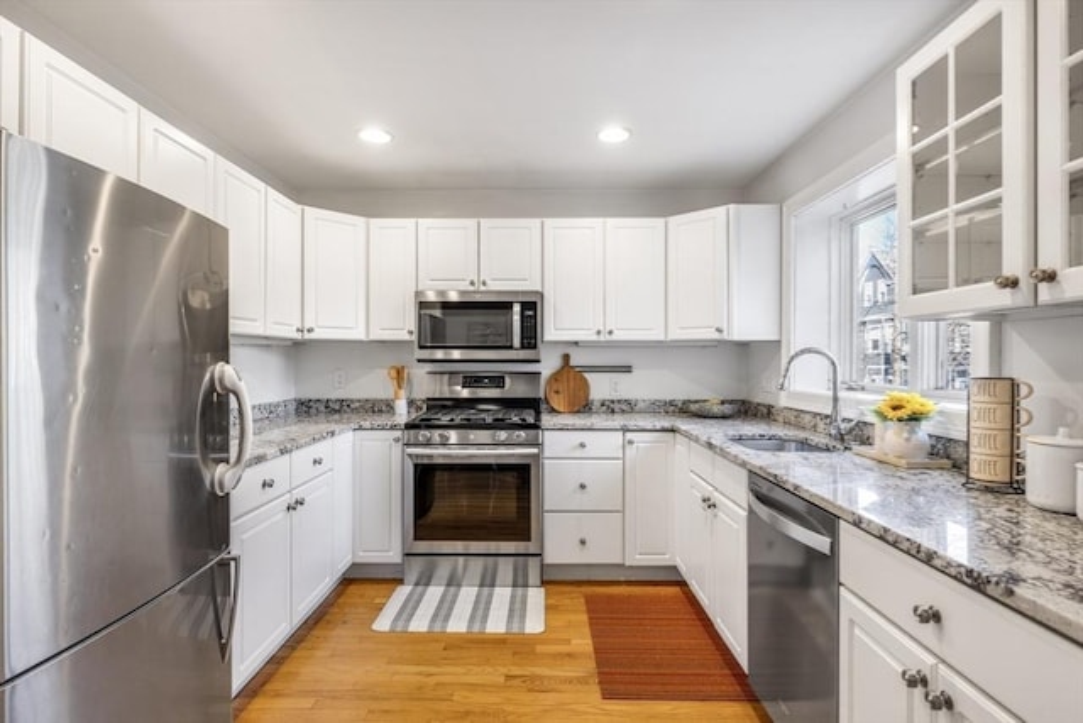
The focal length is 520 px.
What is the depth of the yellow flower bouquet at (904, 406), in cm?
171.4
